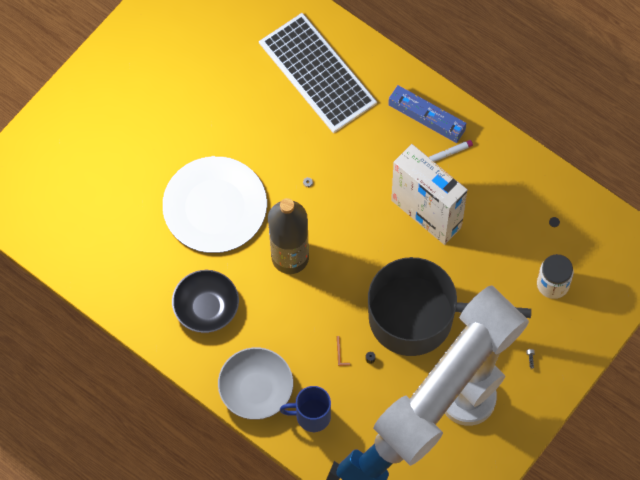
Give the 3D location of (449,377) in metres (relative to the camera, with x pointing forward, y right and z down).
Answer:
(3.987, 0.260, 0.276)

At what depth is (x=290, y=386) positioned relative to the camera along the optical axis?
14.598ft

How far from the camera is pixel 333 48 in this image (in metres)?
4.806

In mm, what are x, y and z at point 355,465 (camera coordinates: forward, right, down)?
(4077, 73, 463)

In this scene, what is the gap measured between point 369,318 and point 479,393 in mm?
370

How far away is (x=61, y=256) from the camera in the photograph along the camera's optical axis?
15.127ft

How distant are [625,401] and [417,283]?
104.0 centimetres

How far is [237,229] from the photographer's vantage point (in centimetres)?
462.4

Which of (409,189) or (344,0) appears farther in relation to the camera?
(344,0)

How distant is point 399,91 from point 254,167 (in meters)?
0.389

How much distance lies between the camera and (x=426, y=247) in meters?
4.611

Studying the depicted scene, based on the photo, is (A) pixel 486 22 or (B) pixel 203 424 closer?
(B) pixel 203 424

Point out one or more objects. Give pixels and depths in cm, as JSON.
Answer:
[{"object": "box", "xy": [428, 194], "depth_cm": 444.0}, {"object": "jar", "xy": [555, 276], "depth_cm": 447.0}]

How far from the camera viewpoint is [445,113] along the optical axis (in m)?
4.693

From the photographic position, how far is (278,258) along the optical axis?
14.818 ft

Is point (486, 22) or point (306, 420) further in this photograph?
point (486, 22)

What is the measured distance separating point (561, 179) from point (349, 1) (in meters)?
1.360

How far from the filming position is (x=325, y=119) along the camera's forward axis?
4720 millimetres
